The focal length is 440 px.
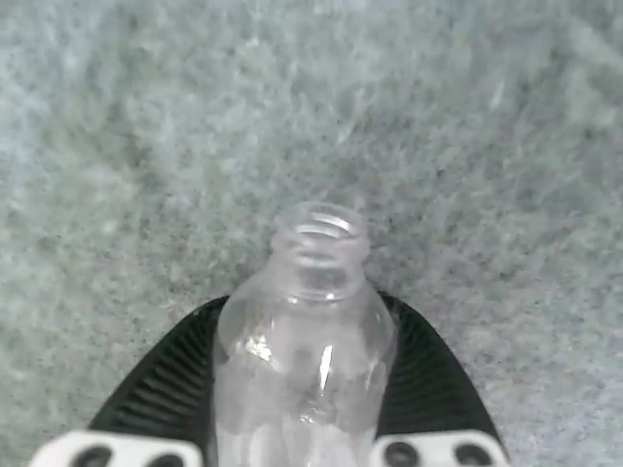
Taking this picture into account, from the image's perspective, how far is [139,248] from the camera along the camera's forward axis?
0.389ft

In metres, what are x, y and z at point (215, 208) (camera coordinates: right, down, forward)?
(-0.027, -0.007, 0.113)

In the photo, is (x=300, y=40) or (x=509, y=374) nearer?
(x=300, y=40)

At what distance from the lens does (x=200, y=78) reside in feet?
0.327

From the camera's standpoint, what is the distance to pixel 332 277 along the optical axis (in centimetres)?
11.0

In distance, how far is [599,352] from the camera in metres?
0.128

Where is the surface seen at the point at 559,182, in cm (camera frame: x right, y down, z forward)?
(5.8, -1.3, 10.7)

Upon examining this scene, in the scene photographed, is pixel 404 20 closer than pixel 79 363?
Yes

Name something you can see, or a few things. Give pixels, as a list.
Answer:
- clear capless bottle (316, 244)

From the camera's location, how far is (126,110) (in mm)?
103

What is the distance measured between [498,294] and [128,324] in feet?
0.347

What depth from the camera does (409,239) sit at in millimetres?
115

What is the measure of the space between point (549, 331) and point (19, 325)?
15.5 cm

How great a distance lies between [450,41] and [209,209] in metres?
0.069

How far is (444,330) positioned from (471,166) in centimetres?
4.8

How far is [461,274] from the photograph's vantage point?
119 mm

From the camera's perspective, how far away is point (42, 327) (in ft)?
0.430
